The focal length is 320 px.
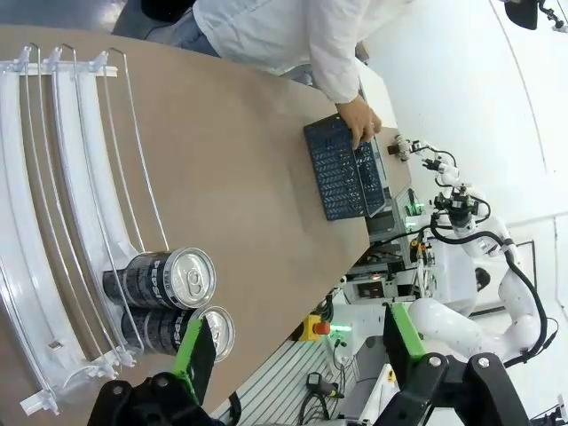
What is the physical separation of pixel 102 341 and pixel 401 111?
4.266 metres

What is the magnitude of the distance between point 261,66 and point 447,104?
11.935 feet

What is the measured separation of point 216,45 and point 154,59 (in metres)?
0.297

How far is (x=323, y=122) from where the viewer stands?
83.0 cm

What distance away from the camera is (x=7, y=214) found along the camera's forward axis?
245 mm

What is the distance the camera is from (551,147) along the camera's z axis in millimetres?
2899

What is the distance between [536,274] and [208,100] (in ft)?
14.394

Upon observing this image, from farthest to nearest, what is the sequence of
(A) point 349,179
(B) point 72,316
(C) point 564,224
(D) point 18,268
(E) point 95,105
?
(C) point 564,224 → (A) point 349,179 → (E) point 95,105 → (B) point 72,316 → (D) point 18,268

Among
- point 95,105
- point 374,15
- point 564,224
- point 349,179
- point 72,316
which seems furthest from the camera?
point 564,224

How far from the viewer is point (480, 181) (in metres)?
3.513

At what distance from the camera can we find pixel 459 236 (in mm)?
1021

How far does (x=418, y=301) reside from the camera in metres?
0.907

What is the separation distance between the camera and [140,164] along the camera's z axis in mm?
418

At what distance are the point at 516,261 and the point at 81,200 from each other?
3.806 feet

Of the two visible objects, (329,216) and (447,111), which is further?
(447,111)

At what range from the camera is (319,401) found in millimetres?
946

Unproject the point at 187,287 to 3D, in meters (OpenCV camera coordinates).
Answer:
(-0.087, 0.062, 0.275)

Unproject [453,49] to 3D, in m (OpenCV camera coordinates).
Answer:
(2.156, -2.156, 3.328)

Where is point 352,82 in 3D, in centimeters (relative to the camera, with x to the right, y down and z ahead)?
(15.4, -30.6, 67.8)

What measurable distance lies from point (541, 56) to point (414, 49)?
1762 mm

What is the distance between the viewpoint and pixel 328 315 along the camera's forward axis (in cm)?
104.0

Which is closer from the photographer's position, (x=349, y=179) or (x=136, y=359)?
(x=136, y=359)

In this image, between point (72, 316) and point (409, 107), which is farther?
point (409, 107)
